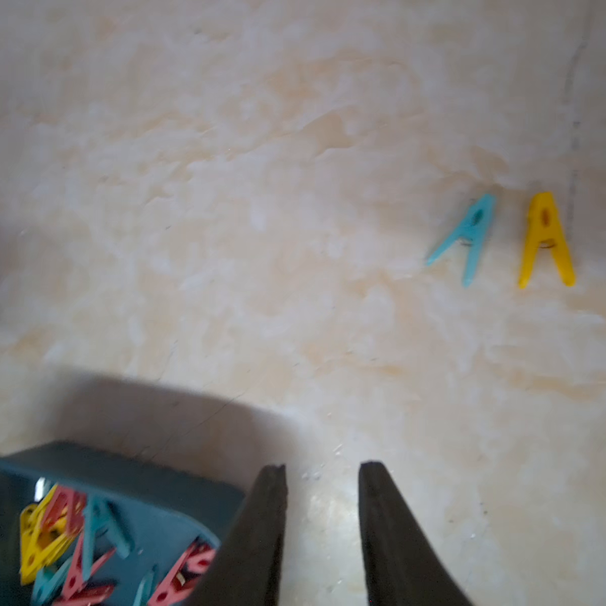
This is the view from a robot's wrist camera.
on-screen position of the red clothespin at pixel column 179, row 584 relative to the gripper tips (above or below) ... below
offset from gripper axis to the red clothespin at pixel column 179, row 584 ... 10.6 centimeters to the left, 20.9 centimeters down
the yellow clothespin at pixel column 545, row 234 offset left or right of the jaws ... 13.8 centimeters to the right
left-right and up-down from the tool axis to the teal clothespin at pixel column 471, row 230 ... 9.7 centimeters to the right, 2.8 centimeters up
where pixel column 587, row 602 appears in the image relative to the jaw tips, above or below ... below
